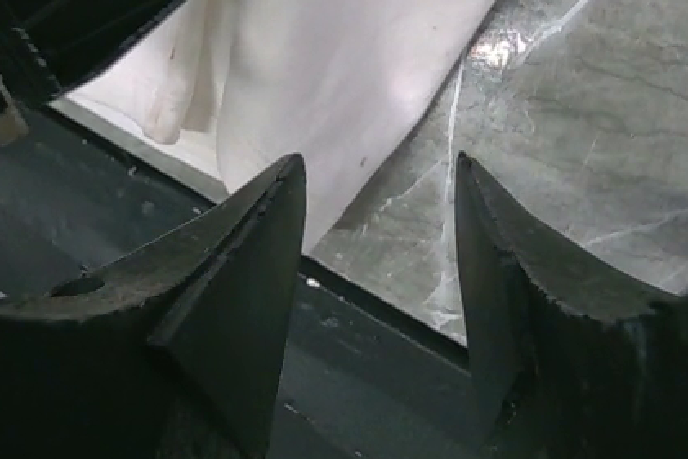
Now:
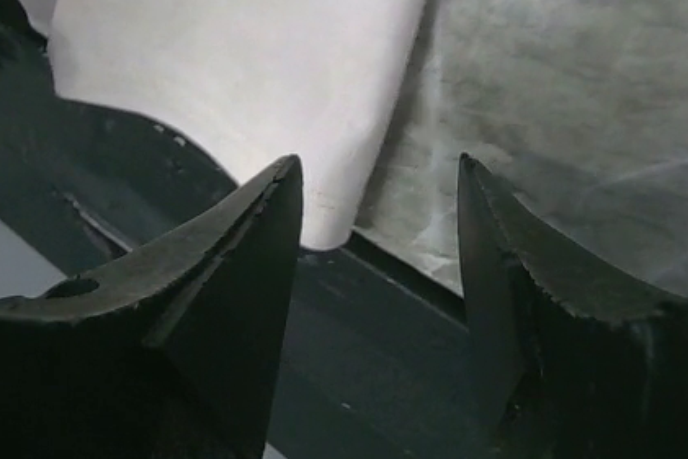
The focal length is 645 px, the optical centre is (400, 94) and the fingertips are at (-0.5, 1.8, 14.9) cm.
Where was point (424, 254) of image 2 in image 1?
[433, 311]
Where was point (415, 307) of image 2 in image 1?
[424, 358]
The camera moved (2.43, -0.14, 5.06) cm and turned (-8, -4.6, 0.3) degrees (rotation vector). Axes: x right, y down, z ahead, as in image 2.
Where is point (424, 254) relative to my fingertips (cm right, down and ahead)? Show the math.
In image 1: (433, 311)
Lens distortion: small
Corrected for the turn = (433, 311) rotated by (8, 4.6, -0.3) degrees = (484, 215)
Disparity in x = 484 - 424 = 60 px
Pixels from centre = 484 - 400 = 84 px
Depth = (focal length · move right - pixels from centre · move ahead) / disparity = (645 · 2.43 - 84 · 5.06) / 60 = (1567.35 - 425.04) / 60 = 1142.31 / 60 = 19.0 cm
Right of the camera = (x - centre x) · depth / focal length = (424 - 400) · 19.0 / 645 = 0.7 cm
Down from the camera = (y - centre y) · depth / focal length = (254 - 94) · 19.0 / 645 = 4.7 cm
From the fingertips = (right, down, depth) - fingertips = (0.7, 4.7, 19.0) - (-0.5, 1.8, 14.9) = (1.2, 2.9, 4.1) cm
Is that point where the fingertips would close? no
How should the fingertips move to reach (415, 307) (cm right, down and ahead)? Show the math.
In image 1: (424, 358)
Lens distortion: small
Corrected for the turn = (424, 358) rotated by (8, 4.6, -0.3) degrees = (475, 259)
Disparity in x = 475 - 415 = 60 px
Pixels from centre = 475 - 400 = 75 px
Depth = (focal length · move right - pixels from centre · move ahead) / disparity = (645 · 2.43 - 75 · 5.06) / 60 = (1567.35 - 379.5) / 60 = 1187.85 / 60 = 19.8 cm
Right of the camera = (x - centre x) · depth / focal length = (415 - 400) · 19.8 / 645 = 0.5 cm
Down from the camera = (y - centre y) · depth / focal length = (307 - 94) · 19.8 / 645 = 6.5 cm
From the fingertips = (right, down, depth) - fingertips = (0.5, 6.5, 19.8) - (-0.5, 1.8, 14.9) = (1.0, 4.7, 4.9) cm
Is that point where the fingertips would close? no
